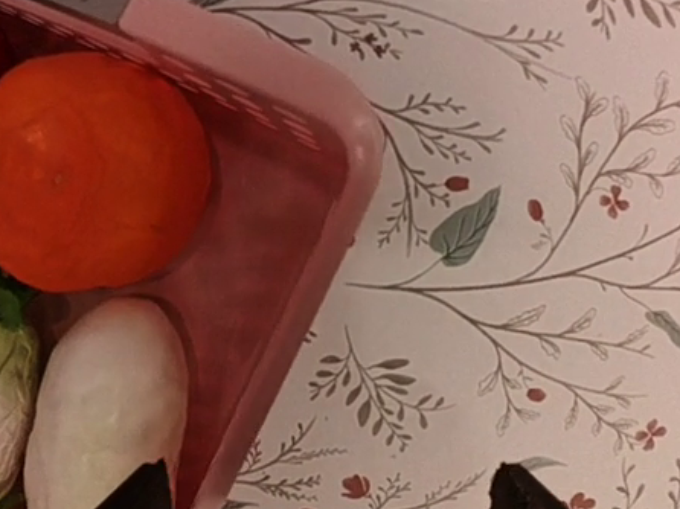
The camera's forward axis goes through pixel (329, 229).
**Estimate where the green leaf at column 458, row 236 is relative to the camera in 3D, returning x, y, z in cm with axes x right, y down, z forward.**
[4.6, 0.3, 18.2]

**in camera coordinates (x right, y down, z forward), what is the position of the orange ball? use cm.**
[-6.5, -1.8, 12.7]

